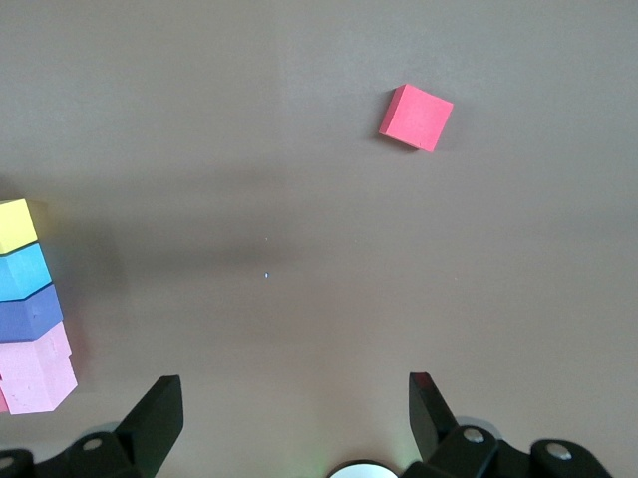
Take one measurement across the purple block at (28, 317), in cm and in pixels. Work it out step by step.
True span ≈ 5.9 cm
Edges: (22, 299), (36, 339)
Span in pixels = √((36 − 22)² + (339 − 299)²) = 42 px
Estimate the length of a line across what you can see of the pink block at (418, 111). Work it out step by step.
True span ≈ 5.9 cm
Edges: (406, 142), (426, 92)
Span in pixels = √((426 − 406)² + (142 − 92)²) = 54 px
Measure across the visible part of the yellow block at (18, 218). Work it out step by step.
True span ≈ 6.4 cm
Edges: (18, 200), (18, 247)
Span in pixels = 247 − 200 = 47 px
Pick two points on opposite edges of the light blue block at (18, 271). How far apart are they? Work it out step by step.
True span ≈ 6.1 cm
Edges: (12, 252), (27, 295)
Span in pixels = √((27 − 12)² + (295 − 252)²) = 46 px
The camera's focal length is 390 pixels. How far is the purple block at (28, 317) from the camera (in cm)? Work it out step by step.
Distance = focal length × true span / span in pixels = 390 × 5.9 / 42 = 54.8 cm
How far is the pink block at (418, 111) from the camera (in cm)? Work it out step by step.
Distance = focal length × true span / span in pixels = 390 × 5.9 / 54 = 42.6 cm
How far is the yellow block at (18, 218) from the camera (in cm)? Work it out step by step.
Distance = focal length × true span / span in pixels = 390 × 6.4 / 47 = 53.1 cm
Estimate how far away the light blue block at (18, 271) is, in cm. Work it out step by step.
Distance = focal length × true span / span in pixels = 390 × 6.1 / 46 = 51.7 cm
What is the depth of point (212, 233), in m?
0.543
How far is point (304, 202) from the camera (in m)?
0.530
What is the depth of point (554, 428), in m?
0.643
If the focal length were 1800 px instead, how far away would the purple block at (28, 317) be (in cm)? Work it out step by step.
Distance = focal length × true span / span in pixels = 1800 × 5.9 / 42 = 252.9 cm
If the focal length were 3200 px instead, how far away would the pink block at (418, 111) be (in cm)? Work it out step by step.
Distance = focal length × true span / span in pixels = 3200 × 5.9 / 54 = 349.6 cm
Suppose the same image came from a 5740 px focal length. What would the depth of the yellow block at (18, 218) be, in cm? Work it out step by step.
Distance = focal length × true span / span in pixels = 5740 × 6.4 / 47 = 781.6 cm
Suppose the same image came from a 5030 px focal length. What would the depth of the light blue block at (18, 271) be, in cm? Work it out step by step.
Distance = focal length × true span / span in pixels = 5030 × 6.1 / 46 = 667.0 cm
